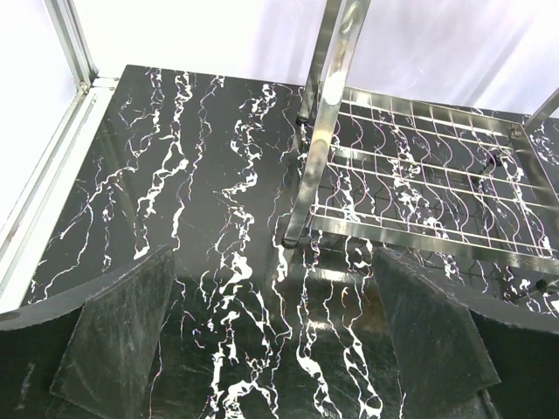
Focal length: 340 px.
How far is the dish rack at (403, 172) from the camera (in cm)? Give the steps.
Actual size ≈ 40.4 cm
Edges: (297, 120), (531, 144)
Apparent size = sqrt((531 - 297)^2 + (144 - 120)^2) = 235 px
Depth = focal length * actual size / apparent size = 340 * 40.4 / 235 = 58.5 cm
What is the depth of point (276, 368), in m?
0.37
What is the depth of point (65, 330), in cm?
7.1
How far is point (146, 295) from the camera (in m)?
0.11
